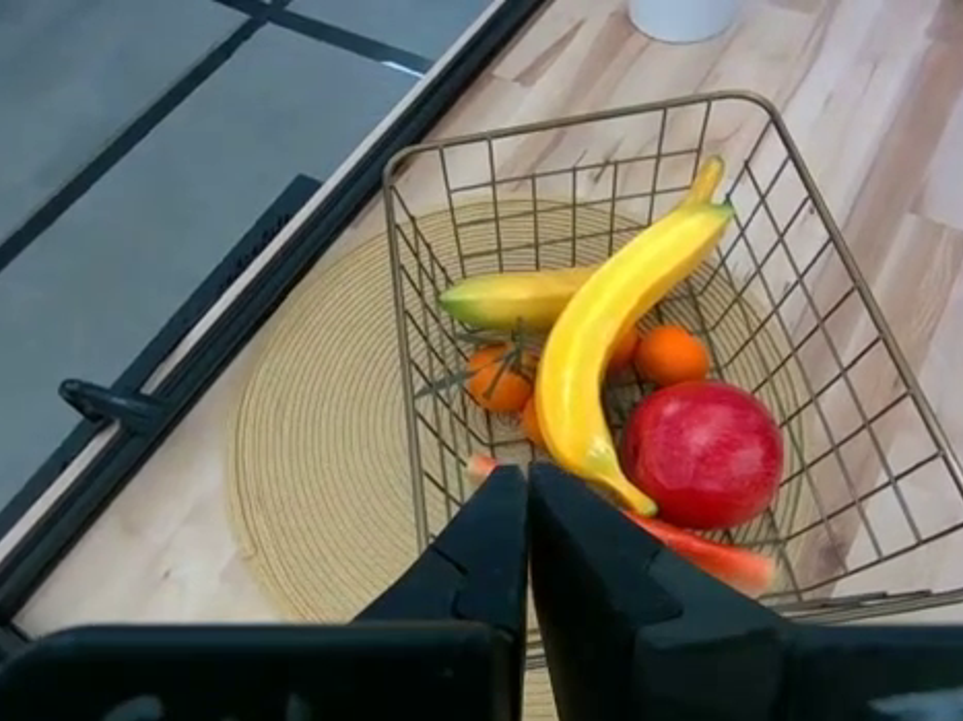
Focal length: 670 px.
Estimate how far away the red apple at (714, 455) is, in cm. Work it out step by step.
True span ≈ 8.0 cm
Endpoints: (621, 455), (782, 455)
Apparent span = 782 - 621 = 161 px
Depth = focal length · true span / apparent span = 670 · 8.0 / 161 = 33.3 cm
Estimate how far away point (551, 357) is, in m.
0.37
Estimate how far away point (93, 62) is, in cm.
201.2
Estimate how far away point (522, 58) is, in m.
0.59
